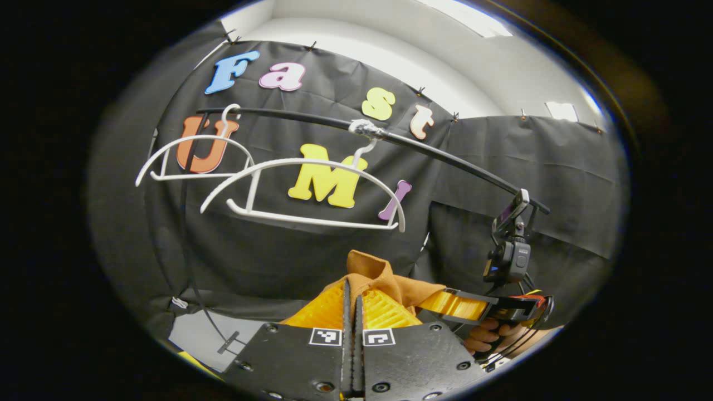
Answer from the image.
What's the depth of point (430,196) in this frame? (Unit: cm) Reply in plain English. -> Close to 104.7 cm.
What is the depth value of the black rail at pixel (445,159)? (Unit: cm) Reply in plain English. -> That's 24.8 cm.
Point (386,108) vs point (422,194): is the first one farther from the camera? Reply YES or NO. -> NO
